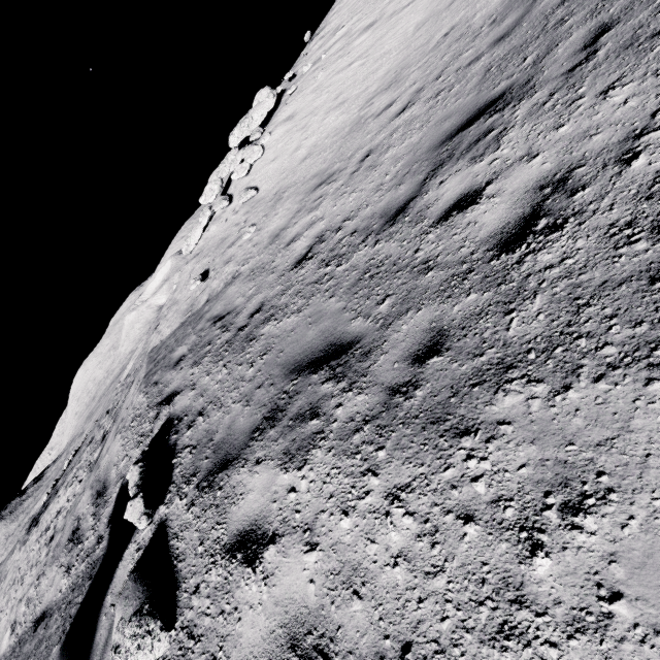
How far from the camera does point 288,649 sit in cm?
217

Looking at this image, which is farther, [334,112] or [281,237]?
[334,112]

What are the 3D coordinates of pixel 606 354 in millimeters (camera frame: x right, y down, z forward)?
(1591, 139, 1896)

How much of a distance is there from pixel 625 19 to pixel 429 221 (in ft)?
9.06

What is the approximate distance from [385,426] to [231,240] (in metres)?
9.67

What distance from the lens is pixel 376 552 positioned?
6.95ft

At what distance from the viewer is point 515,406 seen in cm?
205

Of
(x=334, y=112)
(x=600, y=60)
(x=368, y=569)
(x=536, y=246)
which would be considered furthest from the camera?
(x=334, y=112)

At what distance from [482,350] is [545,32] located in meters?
5.24

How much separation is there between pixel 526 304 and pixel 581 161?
1.54m

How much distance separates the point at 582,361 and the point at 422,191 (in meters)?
3.45

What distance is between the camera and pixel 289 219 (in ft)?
27.2

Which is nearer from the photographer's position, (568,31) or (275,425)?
(275,425)

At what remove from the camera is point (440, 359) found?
2691 millimetres

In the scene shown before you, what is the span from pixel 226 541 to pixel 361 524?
160 cm

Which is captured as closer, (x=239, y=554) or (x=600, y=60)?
(x=239, y=554)

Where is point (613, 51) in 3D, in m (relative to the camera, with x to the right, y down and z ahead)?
(2.87, -2.83, 3.35)

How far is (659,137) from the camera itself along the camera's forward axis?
248cm

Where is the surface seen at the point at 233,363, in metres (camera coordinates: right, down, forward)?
(-1.61, 0.56, 5.52)

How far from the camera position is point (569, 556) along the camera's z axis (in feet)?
4.98

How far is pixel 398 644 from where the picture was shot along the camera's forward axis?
1779mm

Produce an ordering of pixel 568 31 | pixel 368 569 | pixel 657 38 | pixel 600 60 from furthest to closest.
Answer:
pixel 568 31 → pixel 600 60 → pixel 657 38 → pixel 368 569

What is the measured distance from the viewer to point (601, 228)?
2.42 m
